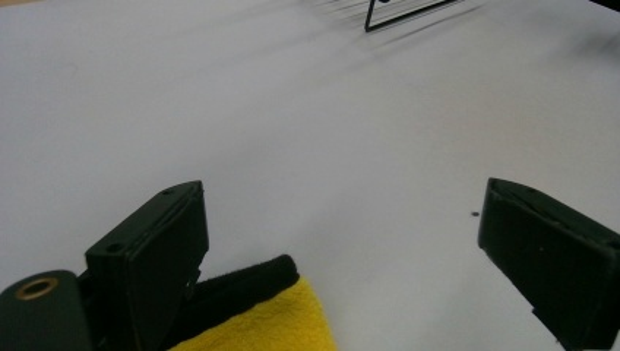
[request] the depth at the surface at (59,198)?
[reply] 0.17 m
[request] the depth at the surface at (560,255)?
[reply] 0.07 m
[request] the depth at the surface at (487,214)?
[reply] 0.09 m
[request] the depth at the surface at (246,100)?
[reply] 0.24 m
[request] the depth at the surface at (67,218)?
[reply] 0.17 m
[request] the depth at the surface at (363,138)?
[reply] 0.23 m
